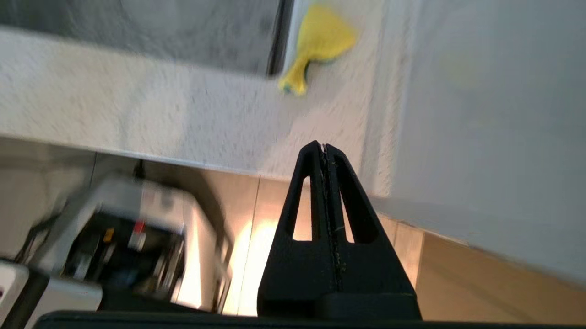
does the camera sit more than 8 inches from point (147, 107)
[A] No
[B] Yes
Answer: B
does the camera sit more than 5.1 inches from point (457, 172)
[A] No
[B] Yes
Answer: B
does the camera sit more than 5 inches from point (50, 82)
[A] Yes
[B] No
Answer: A
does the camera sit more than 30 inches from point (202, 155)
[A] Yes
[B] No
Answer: B
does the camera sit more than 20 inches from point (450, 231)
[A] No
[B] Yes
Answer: A
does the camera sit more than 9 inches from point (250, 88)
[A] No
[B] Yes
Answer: B
